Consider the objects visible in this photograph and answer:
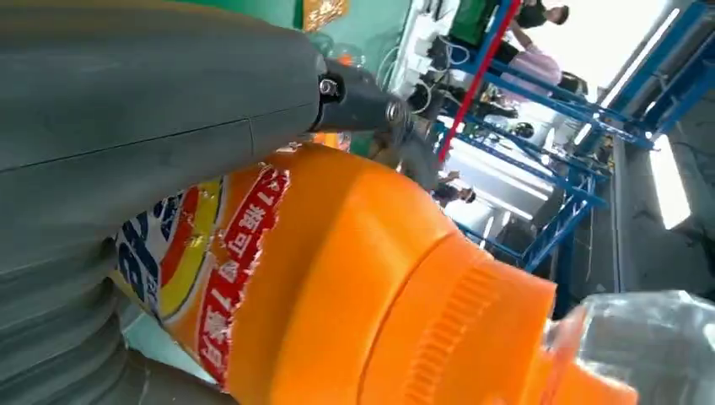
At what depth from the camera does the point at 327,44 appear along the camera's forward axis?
1.750 feet

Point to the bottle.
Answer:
[354,288]

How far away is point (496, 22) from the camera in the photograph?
1584mm

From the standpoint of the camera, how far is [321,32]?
51.1 cm

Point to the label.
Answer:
(198, 279)
